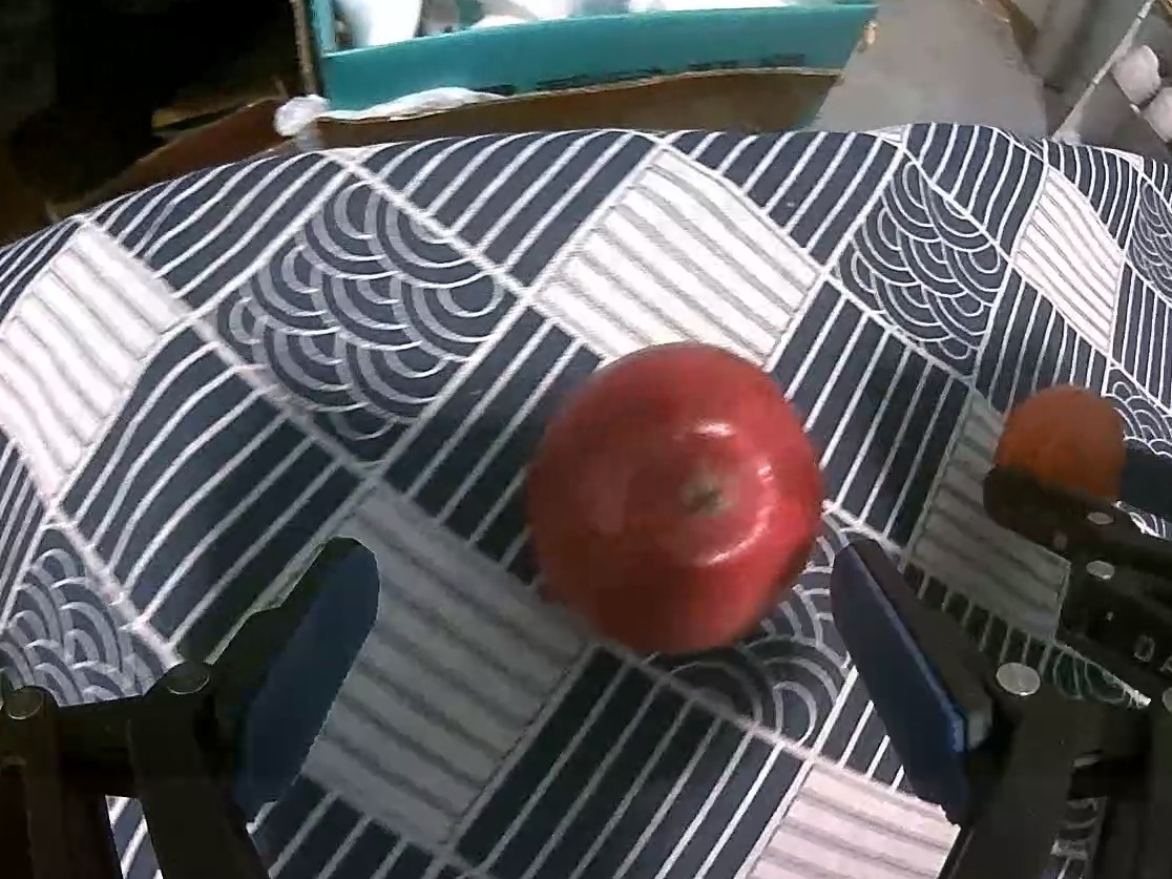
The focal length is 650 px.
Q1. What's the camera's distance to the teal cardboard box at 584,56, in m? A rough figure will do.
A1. 0.31

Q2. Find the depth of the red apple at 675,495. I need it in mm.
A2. 124

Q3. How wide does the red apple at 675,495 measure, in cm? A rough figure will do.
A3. 6

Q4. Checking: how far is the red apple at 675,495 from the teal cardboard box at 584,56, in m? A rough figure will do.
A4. 0.27

